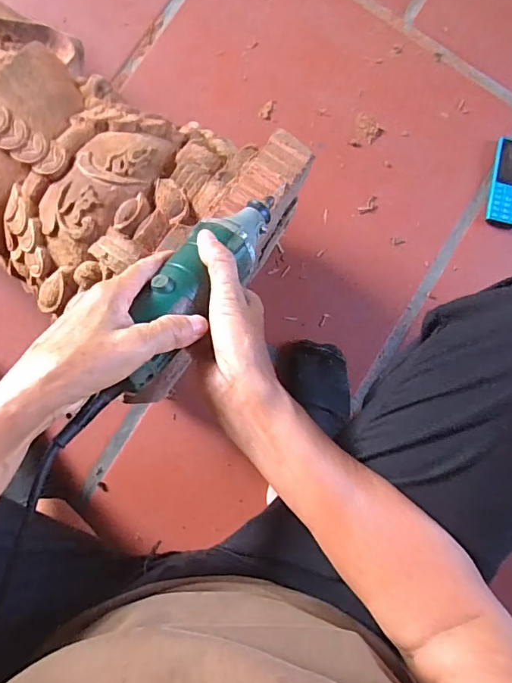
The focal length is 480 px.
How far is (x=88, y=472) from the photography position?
619mm

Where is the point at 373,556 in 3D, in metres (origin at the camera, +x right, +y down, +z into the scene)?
(0.077, 0.140, 0.307)

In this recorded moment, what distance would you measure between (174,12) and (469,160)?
1.554 feet

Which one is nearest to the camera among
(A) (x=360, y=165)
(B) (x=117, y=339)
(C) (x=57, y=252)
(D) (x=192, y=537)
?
(B) (x=117, y=339)

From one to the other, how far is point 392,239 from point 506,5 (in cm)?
42.2

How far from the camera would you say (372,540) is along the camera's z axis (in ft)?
1.011

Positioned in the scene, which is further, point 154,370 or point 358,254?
point 358,254

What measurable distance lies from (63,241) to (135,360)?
8.15 inches

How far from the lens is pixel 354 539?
0.312 m

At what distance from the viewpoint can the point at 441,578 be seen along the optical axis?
30.4 centimetres

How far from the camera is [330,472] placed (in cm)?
31.8

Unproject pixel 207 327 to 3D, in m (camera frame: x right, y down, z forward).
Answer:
(-0.035, -0.010, 0.347)

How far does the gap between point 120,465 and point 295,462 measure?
0.369 metres

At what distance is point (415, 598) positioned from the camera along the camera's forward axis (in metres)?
0.298

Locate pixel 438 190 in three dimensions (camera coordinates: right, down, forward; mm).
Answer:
(264, -219, 696)

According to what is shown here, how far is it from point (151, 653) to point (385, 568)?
0.149 meters

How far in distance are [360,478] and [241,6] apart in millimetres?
688

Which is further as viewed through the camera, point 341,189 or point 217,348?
point 341,189

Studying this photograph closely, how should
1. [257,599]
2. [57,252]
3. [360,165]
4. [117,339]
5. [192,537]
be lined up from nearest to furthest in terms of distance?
[117,339] → [257,599] → [57,252] → [192,537] → [360,165]

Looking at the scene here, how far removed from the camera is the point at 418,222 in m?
0.682

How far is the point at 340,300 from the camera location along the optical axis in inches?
26.31

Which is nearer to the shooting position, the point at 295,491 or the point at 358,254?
the point at 295,491

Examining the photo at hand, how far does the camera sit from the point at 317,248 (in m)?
0.674
